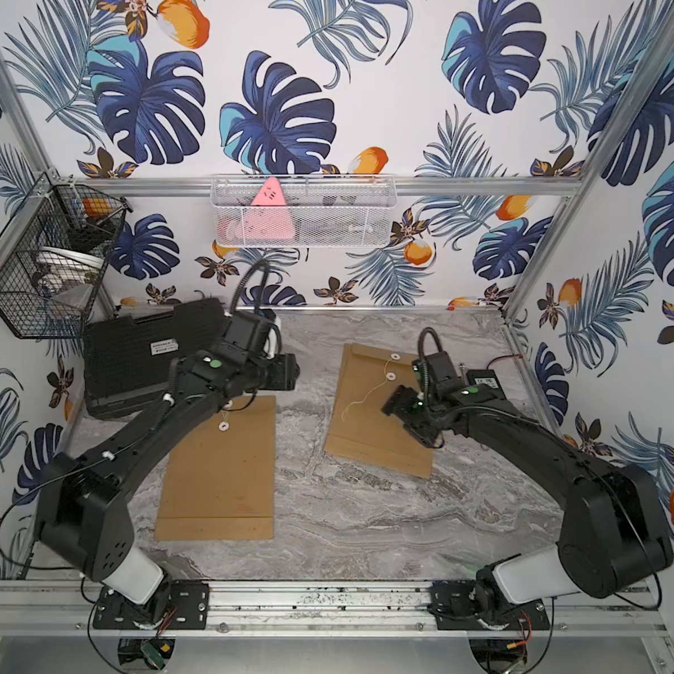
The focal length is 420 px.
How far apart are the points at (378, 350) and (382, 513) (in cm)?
44.7
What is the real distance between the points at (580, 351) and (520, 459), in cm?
59.4
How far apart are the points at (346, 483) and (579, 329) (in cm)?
65.3
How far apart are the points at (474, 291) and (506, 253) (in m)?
0.145
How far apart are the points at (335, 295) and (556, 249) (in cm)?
58.3
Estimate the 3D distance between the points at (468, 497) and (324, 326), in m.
0.576
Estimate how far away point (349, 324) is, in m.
1.212
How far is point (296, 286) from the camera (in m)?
1.245
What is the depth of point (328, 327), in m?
1.196
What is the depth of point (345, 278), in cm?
120.4
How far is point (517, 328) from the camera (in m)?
1.257
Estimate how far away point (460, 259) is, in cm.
114.2
